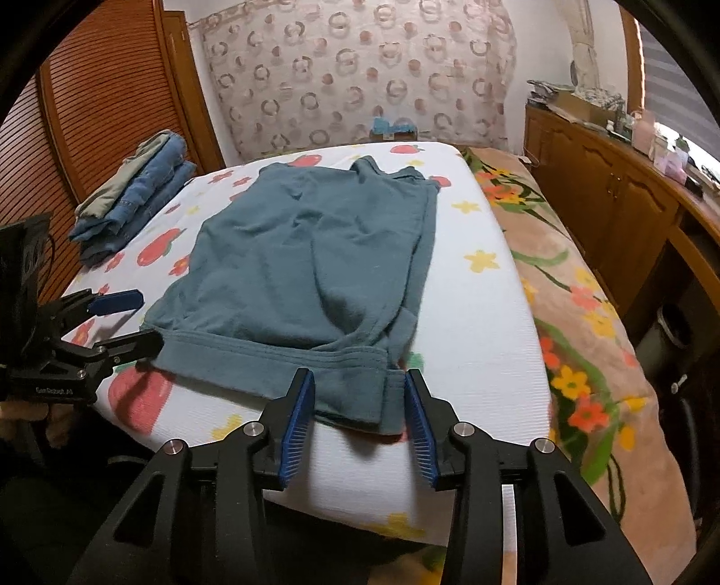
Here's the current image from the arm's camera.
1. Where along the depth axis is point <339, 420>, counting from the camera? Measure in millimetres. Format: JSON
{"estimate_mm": 107}
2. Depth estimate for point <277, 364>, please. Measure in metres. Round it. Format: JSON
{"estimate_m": 0.12}
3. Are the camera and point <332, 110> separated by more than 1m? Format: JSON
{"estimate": true}
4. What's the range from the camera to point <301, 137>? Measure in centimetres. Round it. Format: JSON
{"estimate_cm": 209}
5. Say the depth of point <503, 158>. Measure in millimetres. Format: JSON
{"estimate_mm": 1083}
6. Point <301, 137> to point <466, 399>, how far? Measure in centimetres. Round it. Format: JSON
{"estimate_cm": 253}
